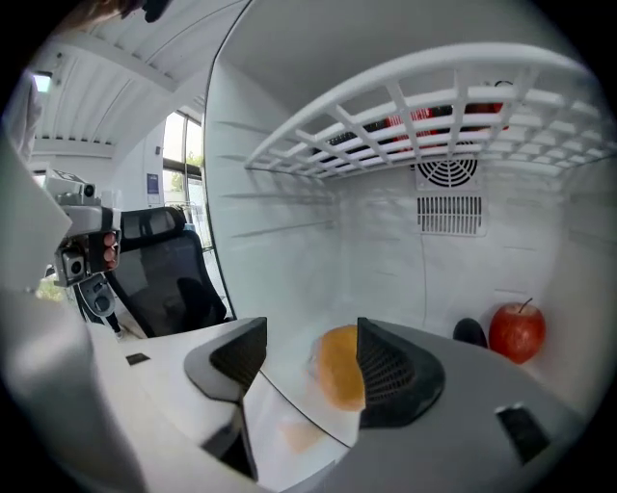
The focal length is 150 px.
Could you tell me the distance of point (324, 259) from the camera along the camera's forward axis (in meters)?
0.24

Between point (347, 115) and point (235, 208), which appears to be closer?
point (347, 115)

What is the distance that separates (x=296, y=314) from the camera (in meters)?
0.20

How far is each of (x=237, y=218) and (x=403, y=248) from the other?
22.7 cm

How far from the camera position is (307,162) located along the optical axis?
0.485 feet

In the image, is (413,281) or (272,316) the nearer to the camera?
(272,316)

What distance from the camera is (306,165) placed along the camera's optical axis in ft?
0.51

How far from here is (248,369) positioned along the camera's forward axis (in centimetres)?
6.4

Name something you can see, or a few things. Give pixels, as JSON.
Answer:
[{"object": "wire shelf", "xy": [415, 106]}, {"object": "red apple", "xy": [518, 332]}]

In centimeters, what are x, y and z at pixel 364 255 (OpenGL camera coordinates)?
(9.8, -1.5, -24.9)

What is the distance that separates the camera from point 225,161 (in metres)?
0.12

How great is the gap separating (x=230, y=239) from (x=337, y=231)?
7.38 inches

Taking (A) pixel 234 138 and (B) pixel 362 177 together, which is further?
(B) pixel 362 177

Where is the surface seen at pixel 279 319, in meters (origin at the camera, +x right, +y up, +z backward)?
(-0.040, -0.096, -0.181)

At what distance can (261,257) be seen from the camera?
16.0 cm

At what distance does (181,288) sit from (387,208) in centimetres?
88.7

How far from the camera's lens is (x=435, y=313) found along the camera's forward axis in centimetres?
17.2

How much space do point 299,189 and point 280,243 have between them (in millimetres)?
80
